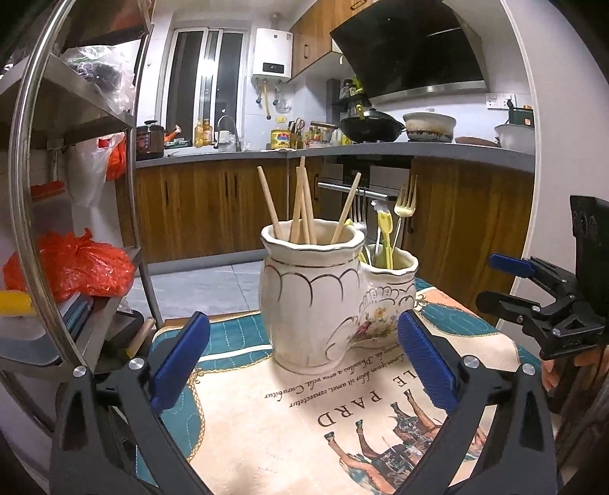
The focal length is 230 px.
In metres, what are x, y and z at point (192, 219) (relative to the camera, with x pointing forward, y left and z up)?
(1.413, 0.713, 0.201)

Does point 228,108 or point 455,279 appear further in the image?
point 228,108

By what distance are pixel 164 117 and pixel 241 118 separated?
0.73m

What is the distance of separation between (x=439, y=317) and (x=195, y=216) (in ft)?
4.84

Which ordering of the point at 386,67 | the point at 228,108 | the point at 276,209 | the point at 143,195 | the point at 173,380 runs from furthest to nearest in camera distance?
the point at 228,108, the point at 276,209, the point at 143,195, the point at 386,67, the point at 173,380

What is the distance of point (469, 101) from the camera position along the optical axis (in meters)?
0.77

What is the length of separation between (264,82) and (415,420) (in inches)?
90.92

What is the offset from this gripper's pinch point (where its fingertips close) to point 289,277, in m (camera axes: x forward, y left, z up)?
(0.038, 0.008, 0.015)

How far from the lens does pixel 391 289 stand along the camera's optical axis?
0.21m

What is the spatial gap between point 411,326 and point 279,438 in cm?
13.6

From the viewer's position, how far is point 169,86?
1496mm

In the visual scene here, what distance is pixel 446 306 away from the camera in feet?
1.00

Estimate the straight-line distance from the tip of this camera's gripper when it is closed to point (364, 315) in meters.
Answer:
0.09

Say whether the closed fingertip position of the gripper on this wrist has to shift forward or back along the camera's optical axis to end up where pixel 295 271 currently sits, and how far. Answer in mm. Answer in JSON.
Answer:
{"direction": "forward", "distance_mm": 36}

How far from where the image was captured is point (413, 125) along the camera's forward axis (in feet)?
2.61

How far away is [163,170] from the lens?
1228mm

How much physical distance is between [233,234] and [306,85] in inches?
55.78

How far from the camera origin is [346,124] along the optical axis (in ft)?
3.65

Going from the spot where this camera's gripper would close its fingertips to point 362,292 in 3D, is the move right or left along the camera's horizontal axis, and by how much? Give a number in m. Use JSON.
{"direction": "right", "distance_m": 0.052}

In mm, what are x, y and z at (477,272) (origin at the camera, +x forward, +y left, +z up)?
(486, -462, -61)

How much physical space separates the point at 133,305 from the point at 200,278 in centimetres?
49.0

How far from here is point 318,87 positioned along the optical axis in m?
1.70

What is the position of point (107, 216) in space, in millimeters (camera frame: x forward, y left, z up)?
(1008, 1130, 194)

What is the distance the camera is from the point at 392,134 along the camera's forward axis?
1.06m

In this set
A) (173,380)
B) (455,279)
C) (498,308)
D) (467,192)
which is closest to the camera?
(173,380)

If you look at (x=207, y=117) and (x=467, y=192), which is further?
(x=207, y=117)
